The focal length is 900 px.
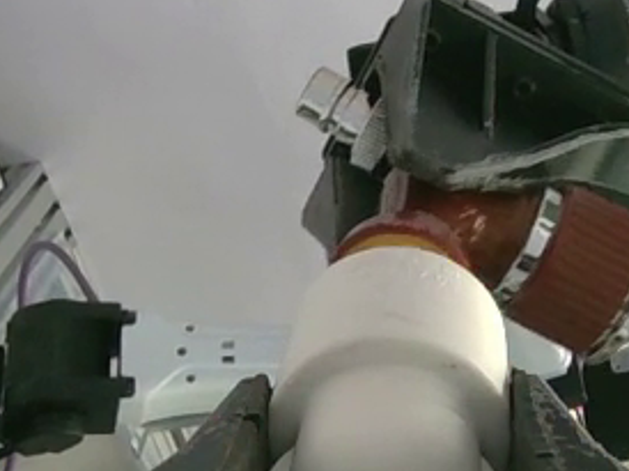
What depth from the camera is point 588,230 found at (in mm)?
206

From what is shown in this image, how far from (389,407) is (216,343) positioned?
18.97 inches

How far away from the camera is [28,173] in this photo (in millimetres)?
846

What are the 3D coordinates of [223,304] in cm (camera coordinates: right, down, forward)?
(-9.1, 7.1, 93.2)

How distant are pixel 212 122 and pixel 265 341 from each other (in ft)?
0.974

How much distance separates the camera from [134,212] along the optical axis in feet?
2.915

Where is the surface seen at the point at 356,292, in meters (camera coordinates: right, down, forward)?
(0.007, 0.009, 0.141)

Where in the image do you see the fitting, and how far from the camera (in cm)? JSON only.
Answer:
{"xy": [382, 458], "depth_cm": 10.0}

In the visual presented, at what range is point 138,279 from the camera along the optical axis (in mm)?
926

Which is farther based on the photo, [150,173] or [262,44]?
[150,173]

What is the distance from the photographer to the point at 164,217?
889 mm

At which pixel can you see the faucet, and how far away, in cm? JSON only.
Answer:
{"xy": [570, 258], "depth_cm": 20.5}

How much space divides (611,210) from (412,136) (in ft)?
0.178

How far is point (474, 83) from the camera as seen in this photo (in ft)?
0.766

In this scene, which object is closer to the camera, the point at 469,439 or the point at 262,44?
the point at 469,439

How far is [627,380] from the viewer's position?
1021 mm

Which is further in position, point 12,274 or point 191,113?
point 191,113

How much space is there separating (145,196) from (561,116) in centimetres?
67.0

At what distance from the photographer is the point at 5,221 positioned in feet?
2.547
